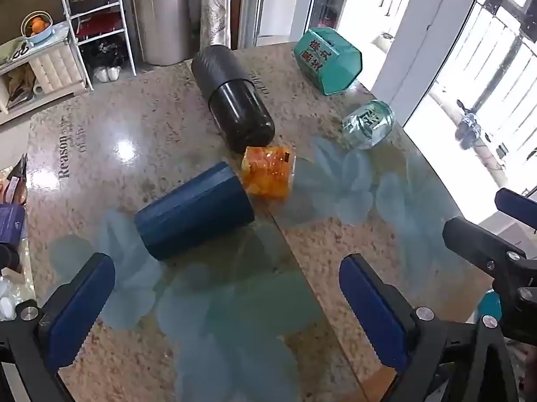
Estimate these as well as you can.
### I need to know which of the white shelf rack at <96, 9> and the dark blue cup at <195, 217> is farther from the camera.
Farther: the white shelf rack

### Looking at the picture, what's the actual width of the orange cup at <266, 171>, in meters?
The orange cup at <266, 171>: about 0.060 meters.

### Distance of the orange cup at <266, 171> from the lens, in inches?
Close to 11.8 inches.

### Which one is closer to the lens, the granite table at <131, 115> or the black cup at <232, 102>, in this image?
Going with the black cup.

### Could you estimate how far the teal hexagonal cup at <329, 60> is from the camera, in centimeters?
Roughly 39.8 centimeters.

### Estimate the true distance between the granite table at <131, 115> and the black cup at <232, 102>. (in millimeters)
It comes to 179 millimeters.

